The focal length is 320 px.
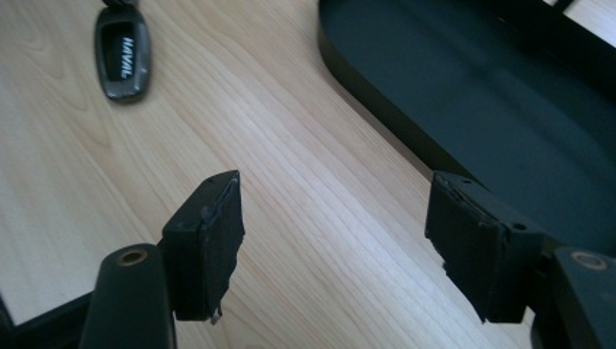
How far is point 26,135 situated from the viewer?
0.231 m

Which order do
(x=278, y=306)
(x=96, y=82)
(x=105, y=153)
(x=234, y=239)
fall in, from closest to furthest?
(x=234, y=239)
(x=278, y=306)
(x=105, y=153)
(x=96, y=82)

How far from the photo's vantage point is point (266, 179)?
0.724ft

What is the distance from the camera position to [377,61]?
10.07 inches

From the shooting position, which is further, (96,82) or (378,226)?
(96,82)

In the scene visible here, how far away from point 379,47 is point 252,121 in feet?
0.405

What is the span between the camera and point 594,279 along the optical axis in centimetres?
5.6

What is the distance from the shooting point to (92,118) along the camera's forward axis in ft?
0.775

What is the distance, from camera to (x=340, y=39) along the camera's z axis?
263 millimetres

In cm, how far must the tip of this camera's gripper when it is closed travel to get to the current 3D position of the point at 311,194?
10.5

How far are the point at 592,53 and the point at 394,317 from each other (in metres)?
0.243

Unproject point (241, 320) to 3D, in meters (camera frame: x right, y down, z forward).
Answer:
(-0.039, 0.088, 0.190)

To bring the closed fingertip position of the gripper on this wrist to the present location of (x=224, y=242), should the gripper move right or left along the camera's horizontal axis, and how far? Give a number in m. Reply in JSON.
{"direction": "left", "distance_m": 0.030}

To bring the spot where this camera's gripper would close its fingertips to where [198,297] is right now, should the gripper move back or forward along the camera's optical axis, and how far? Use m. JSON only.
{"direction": "back", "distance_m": 0.044}

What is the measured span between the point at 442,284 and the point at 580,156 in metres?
0.144

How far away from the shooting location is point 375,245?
0.673 ft

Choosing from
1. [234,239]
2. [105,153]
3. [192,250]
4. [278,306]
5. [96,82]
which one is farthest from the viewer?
[96,82]

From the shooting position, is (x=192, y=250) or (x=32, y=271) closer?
(x=192, y=250)

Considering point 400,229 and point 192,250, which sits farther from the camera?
point 400,229

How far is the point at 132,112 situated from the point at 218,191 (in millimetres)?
197

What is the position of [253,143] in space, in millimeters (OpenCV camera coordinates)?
(-39, -23, 230)

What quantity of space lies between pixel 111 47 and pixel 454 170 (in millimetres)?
268

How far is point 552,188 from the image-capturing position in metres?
0.220

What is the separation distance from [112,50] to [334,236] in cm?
21.9

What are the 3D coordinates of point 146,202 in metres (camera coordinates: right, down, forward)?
(-0.110, 0.019, 0.215)

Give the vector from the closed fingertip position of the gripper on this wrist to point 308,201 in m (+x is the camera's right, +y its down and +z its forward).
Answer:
(-0.008, 0.010, 0.103)

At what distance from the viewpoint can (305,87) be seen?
0.809 feet
